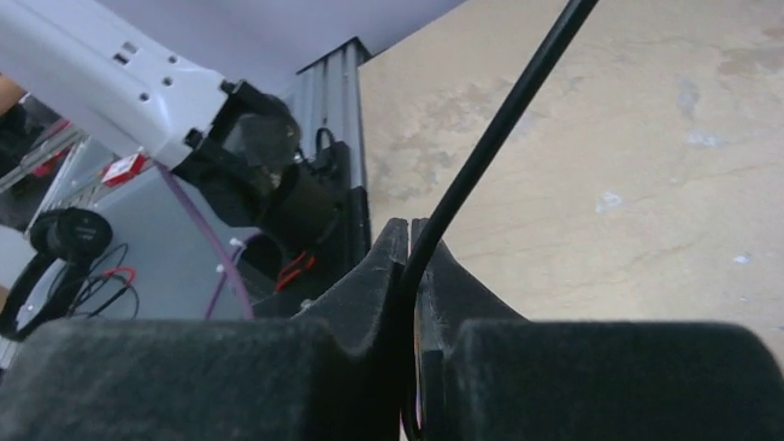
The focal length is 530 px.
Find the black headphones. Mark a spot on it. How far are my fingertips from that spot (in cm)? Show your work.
Where the fingertips would meet: pixel (408, 228), depth ≈ 15.0 cm
Black headphones: pixel (69, 233), depth ≈ 64.3 cm
Forward = object depth − fingertip depth = 64.3 − 15.0 = 49.3 cm
Right of the fingertips ≈ -42.7 cm
Down from the fingertips ≈ 5.7 cm
Distance = √(forward² + right² + down²) = √(49.3² + (-42.7)² + 5.7²) = 65.5 cm
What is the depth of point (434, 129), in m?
0.484
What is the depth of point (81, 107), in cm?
33.7
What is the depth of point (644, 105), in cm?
37.1
